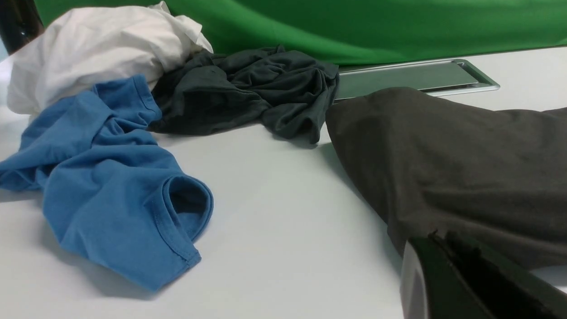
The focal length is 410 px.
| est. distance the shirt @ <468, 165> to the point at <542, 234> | 83 mm |
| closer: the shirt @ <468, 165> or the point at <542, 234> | The point at <542, 234> |
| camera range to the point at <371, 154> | 393 mm |
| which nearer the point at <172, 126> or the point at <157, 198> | The point at <157, 198> |
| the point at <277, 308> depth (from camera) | 296 mm |
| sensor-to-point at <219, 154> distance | 490 mm |
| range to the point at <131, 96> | 499 mm |
